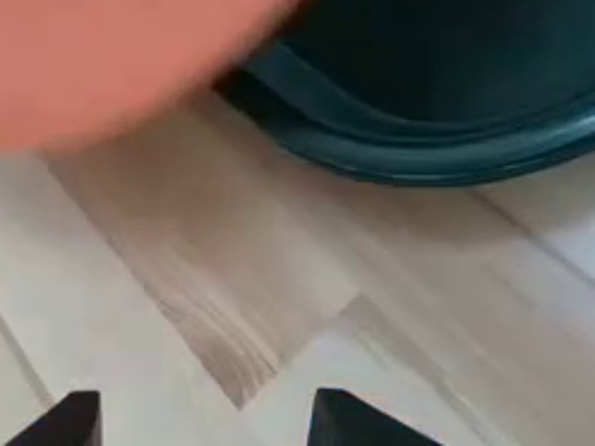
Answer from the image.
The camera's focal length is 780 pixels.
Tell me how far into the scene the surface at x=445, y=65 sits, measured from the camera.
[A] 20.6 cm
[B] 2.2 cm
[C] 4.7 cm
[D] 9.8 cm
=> [A]
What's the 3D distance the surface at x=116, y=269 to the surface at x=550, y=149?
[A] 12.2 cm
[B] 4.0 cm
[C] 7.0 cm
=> [A]
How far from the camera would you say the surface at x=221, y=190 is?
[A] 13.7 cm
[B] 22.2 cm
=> [B]
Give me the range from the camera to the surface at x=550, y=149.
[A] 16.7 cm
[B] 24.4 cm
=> [A]
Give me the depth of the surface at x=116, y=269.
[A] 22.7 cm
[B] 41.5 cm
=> [A]
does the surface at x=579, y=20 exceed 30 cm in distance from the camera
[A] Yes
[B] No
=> [B]
